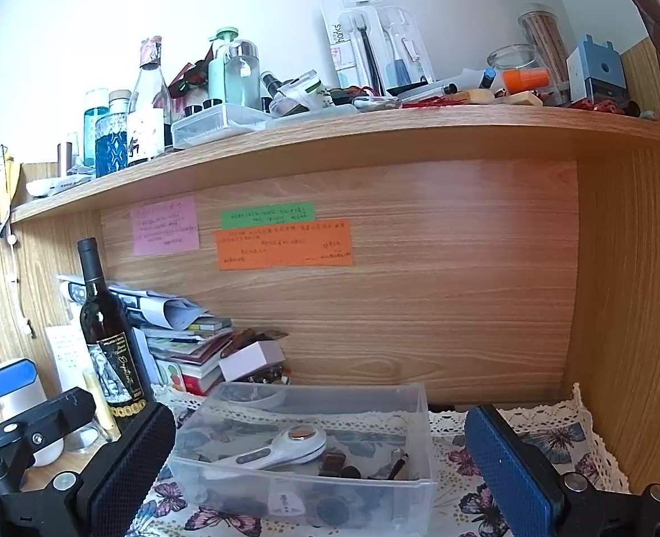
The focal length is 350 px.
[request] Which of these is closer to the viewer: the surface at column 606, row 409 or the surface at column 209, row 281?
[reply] surface at column 606, row 409
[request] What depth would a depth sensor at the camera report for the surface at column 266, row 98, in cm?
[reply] 36.5
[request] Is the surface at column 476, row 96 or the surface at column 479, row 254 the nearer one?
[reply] surface at column 476, row 96
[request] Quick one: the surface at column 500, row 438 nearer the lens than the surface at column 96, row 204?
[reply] Yes
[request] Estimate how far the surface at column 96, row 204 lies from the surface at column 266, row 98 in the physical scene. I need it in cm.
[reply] 28.0
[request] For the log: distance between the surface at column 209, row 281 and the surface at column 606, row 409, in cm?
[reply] 57.3
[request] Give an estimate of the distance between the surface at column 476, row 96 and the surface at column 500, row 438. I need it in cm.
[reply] 21.2
